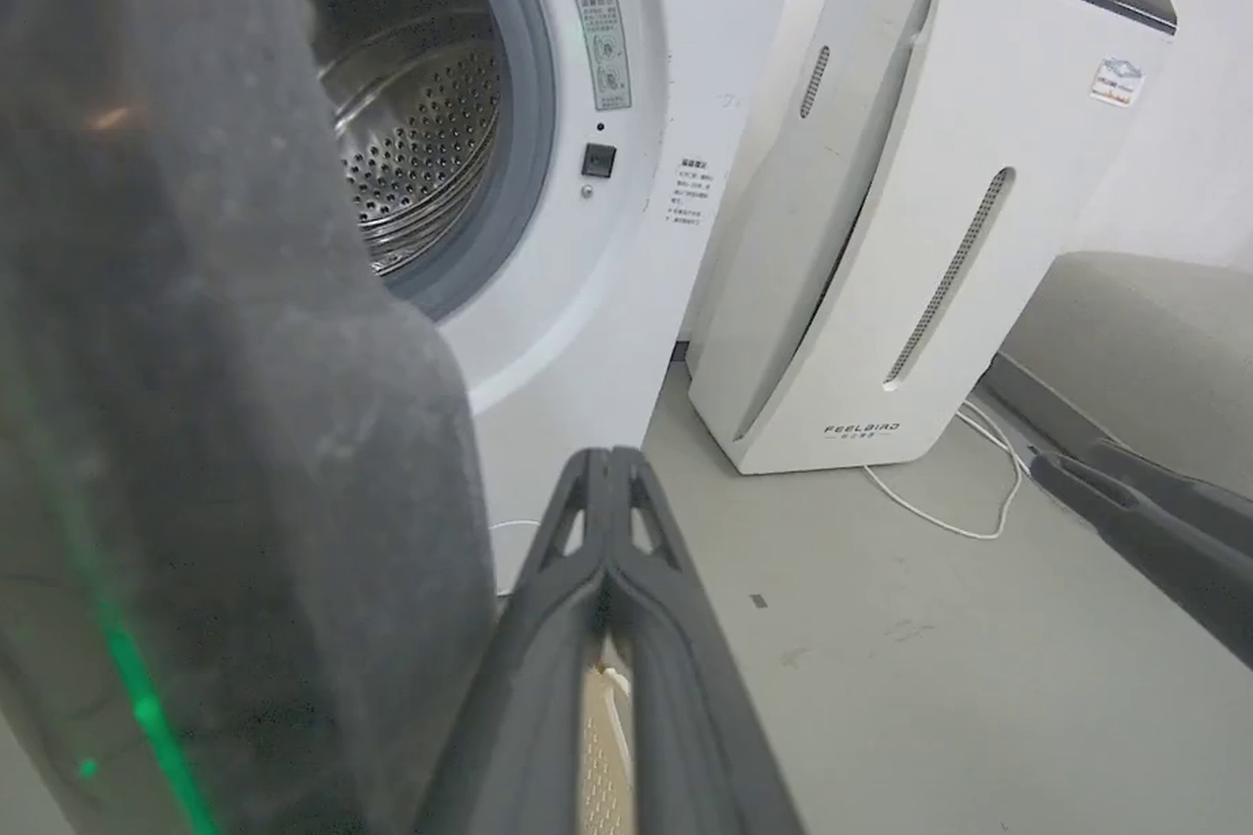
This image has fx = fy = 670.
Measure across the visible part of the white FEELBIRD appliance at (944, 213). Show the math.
True size: about 38.9 cm
Edges: (778, 137), (1049, 262)
Apparent size = sqrt((1049 - 778)^2 + (262 - 137)^2) = 298 px
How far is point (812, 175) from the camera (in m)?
0.820
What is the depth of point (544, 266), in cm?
50.1
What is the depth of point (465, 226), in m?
0.482
